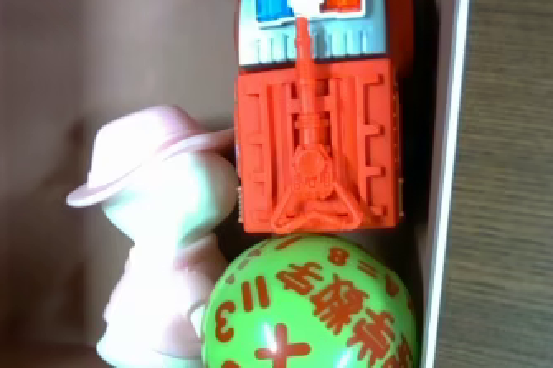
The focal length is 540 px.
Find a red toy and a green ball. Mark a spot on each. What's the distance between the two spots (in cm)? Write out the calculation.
Red toy: at (324, 12), depth: about 14.3 cm
Green ball: at (309, 316), depth: about 15.1 cm
Gap in the image plane: about 8.3 cm
Depth gap = 15.1 - 14.3 = 0.8 cm
Distance = sqrt(gap in the image plane^2 + depth gap^2) = sqrt(8.3^2 + 0.8^2) = 8.3 cm
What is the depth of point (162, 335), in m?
0.19
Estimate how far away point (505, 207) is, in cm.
20.5
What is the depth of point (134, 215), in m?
0.19
